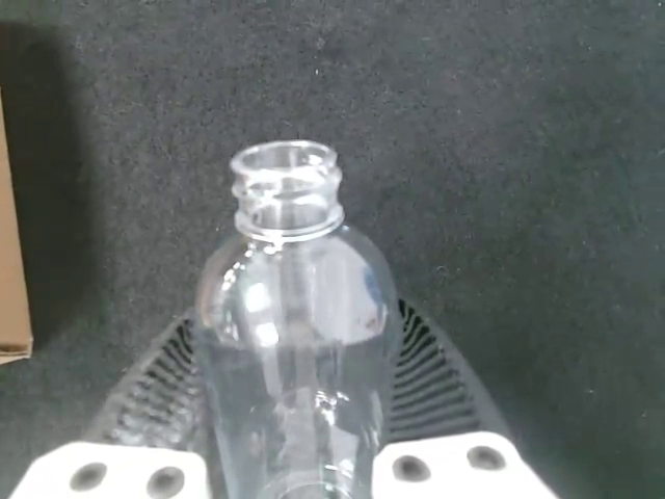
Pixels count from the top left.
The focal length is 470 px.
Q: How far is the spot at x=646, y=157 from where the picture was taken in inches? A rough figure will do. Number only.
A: 7
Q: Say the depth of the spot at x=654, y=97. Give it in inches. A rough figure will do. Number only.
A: 8
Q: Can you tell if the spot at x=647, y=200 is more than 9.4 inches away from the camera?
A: No.
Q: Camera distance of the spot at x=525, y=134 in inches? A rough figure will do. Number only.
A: 8
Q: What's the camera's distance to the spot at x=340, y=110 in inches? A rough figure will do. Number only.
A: 8
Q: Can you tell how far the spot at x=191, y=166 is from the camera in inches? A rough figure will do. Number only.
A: 8
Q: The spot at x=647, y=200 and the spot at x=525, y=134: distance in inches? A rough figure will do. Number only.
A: 2
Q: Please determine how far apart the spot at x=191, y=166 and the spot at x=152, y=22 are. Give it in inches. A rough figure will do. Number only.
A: 3
